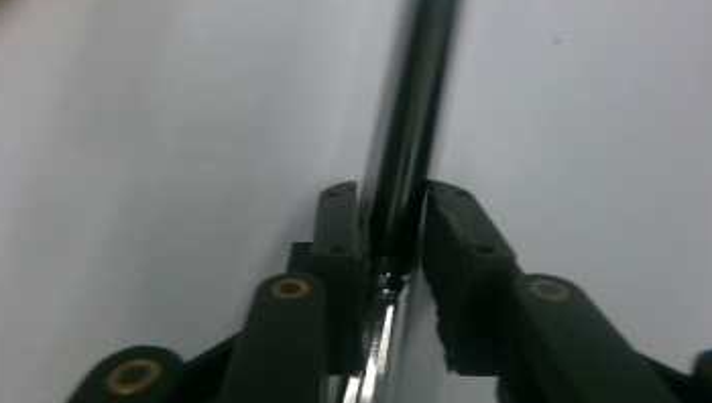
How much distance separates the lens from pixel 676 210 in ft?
0.36

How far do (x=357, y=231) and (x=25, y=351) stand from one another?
93 mm

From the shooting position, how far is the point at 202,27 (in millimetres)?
114

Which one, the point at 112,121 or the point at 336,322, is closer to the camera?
the point at 336,322

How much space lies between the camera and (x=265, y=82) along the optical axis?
0.370 ft

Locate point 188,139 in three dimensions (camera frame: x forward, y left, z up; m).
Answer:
(0.112, 0.043, 0.016)

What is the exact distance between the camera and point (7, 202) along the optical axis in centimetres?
11.1

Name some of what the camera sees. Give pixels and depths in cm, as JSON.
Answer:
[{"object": "black tube", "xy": [407, 119], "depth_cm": 10.0}]

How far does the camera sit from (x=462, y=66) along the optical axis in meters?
0.11

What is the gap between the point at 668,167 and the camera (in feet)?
0.37

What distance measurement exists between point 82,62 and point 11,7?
2.5 cm

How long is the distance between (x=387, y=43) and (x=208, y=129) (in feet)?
0.17

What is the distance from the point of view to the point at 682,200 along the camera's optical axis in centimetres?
11.1

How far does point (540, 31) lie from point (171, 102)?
98 mm

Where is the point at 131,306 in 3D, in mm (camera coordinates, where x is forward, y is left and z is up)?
(109, 56, -26)

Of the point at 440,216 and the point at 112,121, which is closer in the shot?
the point at 440,216

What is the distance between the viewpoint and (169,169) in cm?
11.1
